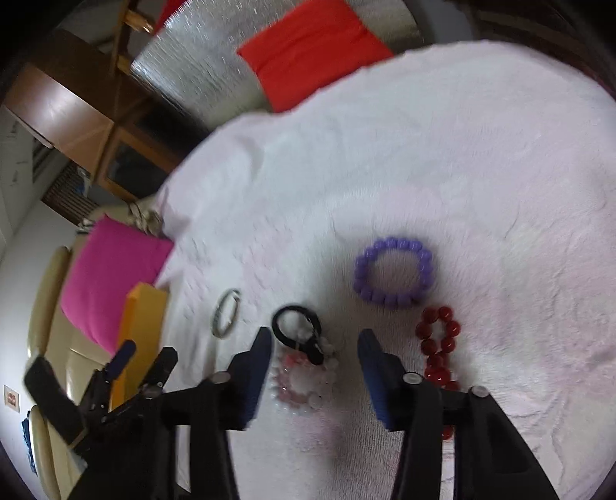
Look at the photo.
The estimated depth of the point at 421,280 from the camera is 13.7cm.
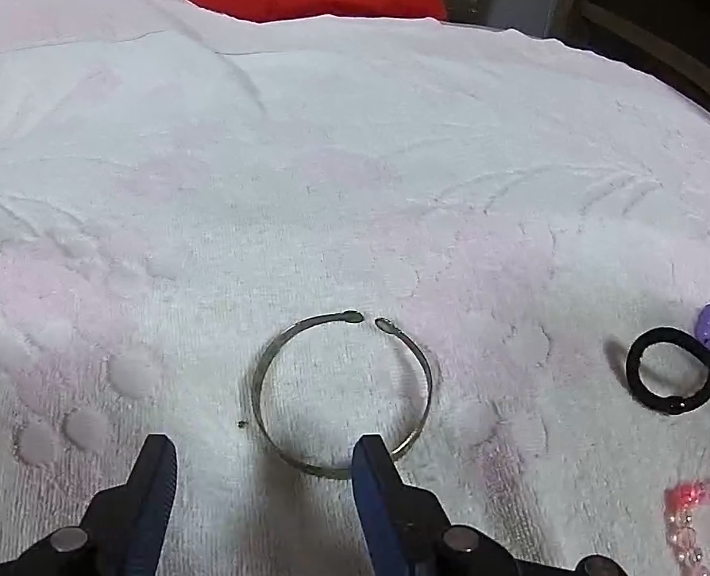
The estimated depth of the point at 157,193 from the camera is 22.3cm.
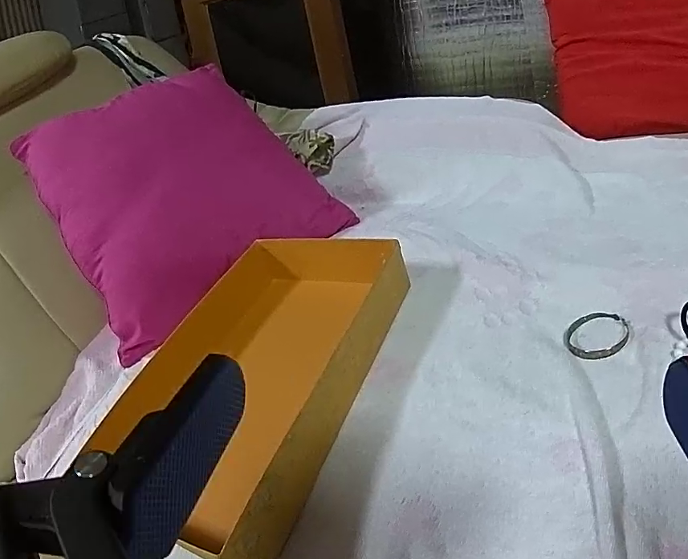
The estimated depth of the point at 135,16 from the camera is 399.5cm.
